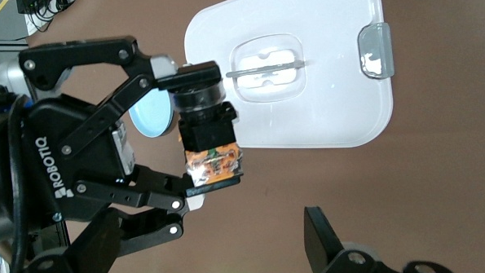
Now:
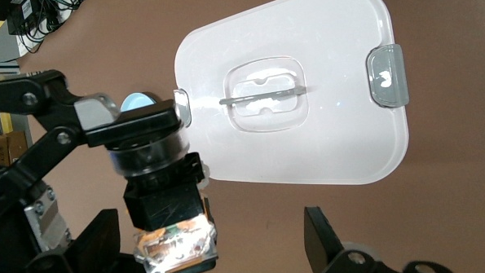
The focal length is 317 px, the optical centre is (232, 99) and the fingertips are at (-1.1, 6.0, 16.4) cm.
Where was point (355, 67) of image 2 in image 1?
[348, 43]
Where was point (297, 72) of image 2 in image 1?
[297, 48]
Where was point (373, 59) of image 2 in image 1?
[364, 35]
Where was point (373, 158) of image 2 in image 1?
[361, 123]
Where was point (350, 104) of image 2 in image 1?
[343, 76]
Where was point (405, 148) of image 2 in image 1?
[389, 115]
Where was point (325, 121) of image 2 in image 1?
[320, 92]
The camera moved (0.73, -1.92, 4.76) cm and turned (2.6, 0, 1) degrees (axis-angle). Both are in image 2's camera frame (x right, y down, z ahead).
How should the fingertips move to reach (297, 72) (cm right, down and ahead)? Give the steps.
In image 1: (297, 48)
Lens distortion: small, but the shift is too small to rely on once the turn is undone
Depth by eye ≈ 39.3 cm
Right of the camera = (x - centre x) × depth / focal length = (297 - 232) × 39.3 / 317 = 8.1 cm
Down from the camera = (y - centre y) × depth / focal length = (72 - 99) × 39.3 / 317 = -3.3 cm
Offset = (right, down, depth) - fingertips = (8.1, -3.3, 39.3) - (-1.1, 6.0, 16.4) = (9.2, -9.3, 22.9) cm
Between the fingers? no
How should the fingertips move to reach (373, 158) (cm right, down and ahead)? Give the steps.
In image 1: (361, 123)
Lens distortion: small
Corrected for the turn = (361, 123) rotated by (-2.6, 0, -1) degrees = (362, 135)
Shift in y = 135 - 158 = -23 px
Pixels from centre = 135 - 99 = 36 px
Depth = (focal length × move down - pixels from centre × move ahead) / shift = (317 × (-1.92) - 36 × 4.76) / (-23) = (-608.64 - 171.36) / (-23) = -780 / (-23) = 33.9 cm
Right of the camera ≈ 15.2 cm
Down from the camera ≈ 6.4 cm
Offset = (right, down, depth) - fingertips = (15.2, 6.4, 33.9) - (-1.1, 6.0, 16.4) = (16.3, 0.4, 17.5) cm
Between the fingers? no
